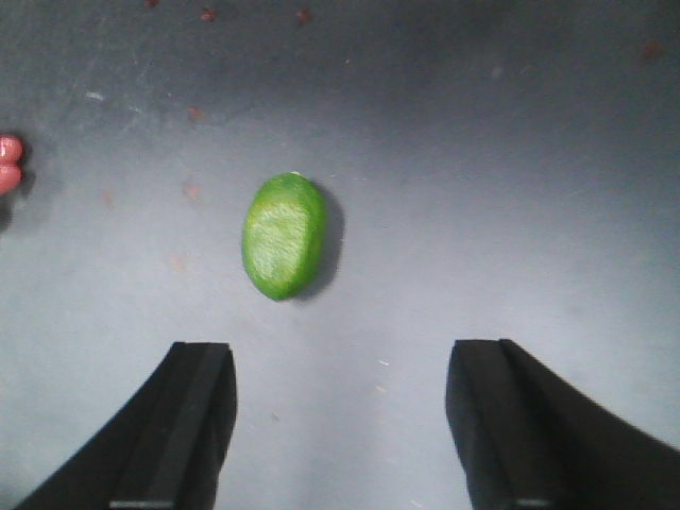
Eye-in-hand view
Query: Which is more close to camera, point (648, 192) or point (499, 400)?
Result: point (499, 400)
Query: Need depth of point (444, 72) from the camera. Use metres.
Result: 0.367
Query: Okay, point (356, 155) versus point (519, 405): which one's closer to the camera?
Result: point (519, 405)
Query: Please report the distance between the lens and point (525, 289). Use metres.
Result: 0.339
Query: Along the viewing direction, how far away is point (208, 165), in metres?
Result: 0.379
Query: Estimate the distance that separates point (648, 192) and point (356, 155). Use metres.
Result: 0.190
